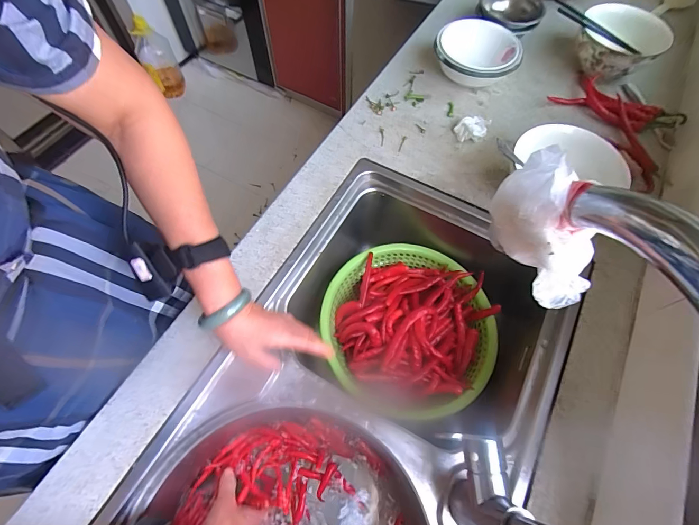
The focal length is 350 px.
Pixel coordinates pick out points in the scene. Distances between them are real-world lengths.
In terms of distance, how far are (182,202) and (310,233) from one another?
0.240m

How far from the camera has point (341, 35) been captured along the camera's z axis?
54.61 inches

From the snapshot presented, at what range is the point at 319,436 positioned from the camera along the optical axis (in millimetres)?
549

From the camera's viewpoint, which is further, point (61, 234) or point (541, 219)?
point (61, 234)

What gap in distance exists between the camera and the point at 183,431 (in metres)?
0.458

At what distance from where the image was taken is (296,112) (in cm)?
183.0

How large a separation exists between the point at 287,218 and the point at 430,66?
47.6 cm

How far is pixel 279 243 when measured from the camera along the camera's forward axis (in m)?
0.569

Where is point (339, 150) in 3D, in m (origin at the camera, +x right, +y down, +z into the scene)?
(-0.019, -0.213, 0.666)

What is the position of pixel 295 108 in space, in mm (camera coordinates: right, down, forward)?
(-284, -817, 1852)

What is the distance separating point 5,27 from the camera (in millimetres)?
214

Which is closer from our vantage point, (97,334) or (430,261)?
(97,334)

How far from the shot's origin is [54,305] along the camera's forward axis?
338 mm

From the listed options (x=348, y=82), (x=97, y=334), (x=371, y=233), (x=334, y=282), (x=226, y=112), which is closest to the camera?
(x=97, y=334)

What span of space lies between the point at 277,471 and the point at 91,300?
14.18 inches

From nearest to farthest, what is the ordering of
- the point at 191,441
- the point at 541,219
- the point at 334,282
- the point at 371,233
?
the point at 541,219, the point at 191,441, the point at 334,282, the point at 371,233

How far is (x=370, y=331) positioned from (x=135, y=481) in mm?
379

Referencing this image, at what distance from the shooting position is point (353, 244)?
0.800 meters

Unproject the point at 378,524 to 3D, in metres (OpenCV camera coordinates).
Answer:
(0.043, 0.390, 0.520)

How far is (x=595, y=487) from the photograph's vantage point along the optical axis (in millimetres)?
412

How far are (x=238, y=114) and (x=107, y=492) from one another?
1.776 metres

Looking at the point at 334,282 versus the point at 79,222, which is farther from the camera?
the point at 334,282

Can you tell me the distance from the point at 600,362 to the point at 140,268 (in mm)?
602
